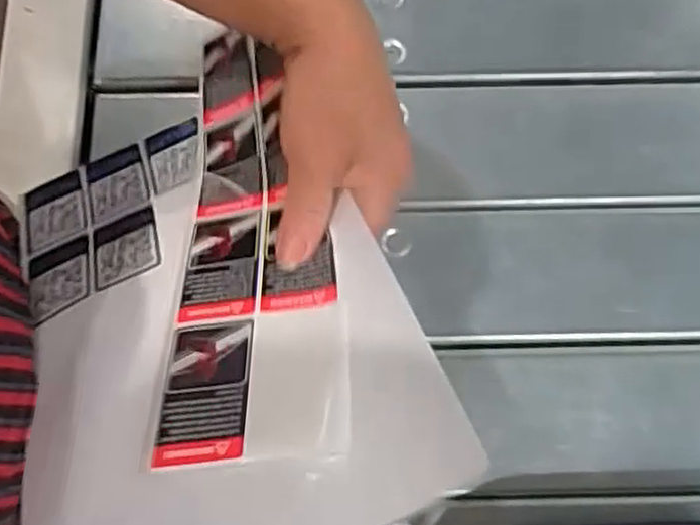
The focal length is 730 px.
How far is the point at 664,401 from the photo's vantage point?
1.643 ft

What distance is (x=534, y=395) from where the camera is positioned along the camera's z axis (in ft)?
1.649

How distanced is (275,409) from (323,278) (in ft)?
0.214

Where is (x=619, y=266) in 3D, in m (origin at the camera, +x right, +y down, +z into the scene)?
(0.195, 0.003, 0.522)

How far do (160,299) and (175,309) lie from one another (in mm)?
13

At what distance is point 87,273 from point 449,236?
26.0cm

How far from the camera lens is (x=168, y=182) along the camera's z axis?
395mm

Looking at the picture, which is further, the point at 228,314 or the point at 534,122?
the point at 534,122

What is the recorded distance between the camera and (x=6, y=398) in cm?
30.7

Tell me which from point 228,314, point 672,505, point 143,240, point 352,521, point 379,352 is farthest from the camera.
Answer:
point 672,505

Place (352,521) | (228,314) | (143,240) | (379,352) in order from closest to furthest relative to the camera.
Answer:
(352,521), (379,352), (228,314), (143,240)

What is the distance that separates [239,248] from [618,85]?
1.175 ft

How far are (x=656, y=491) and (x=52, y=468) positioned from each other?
383 millimetres

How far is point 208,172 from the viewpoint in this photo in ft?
1.277

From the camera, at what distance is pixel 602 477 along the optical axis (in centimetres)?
49.1

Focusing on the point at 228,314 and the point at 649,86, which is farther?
the point at 649,86

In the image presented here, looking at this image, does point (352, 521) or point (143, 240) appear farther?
point (143, 240)

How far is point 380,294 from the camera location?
300 mm

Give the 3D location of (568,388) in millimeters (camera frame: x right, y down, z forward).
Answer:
(151, 87, 504)

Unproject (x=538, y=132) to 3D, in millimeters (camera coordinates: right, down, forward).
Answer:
(143, -98, 544)

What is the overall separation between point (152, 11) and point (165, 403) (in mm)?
410

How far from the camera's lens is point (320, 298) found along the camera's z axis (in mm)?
316

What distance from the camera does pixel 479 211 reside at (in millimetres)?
533
